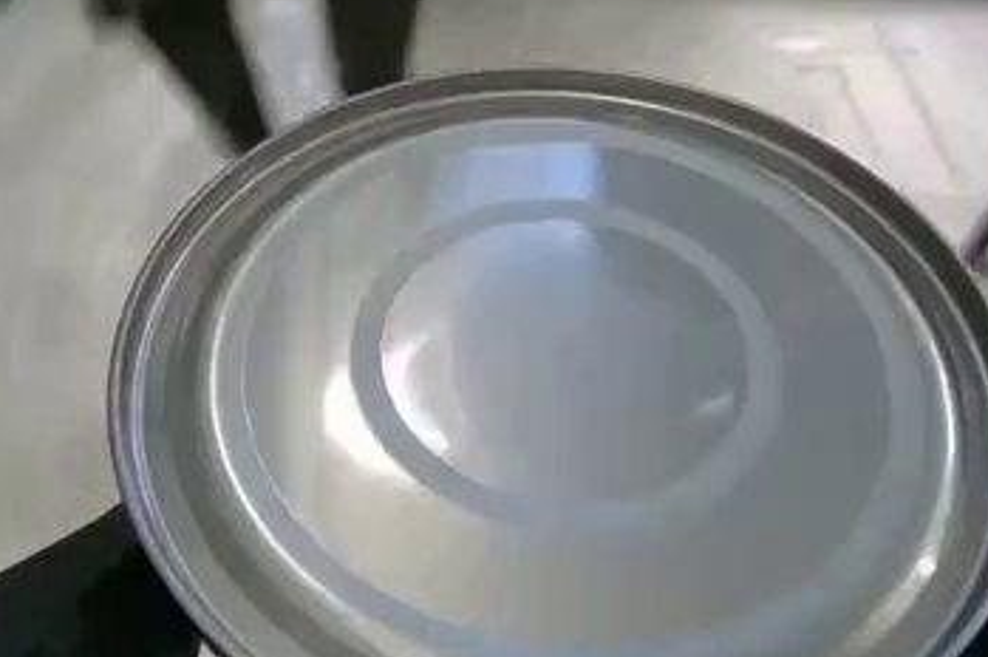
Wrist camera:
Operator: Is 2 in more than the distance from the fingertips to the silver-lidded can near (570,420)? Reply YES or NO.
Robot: YES
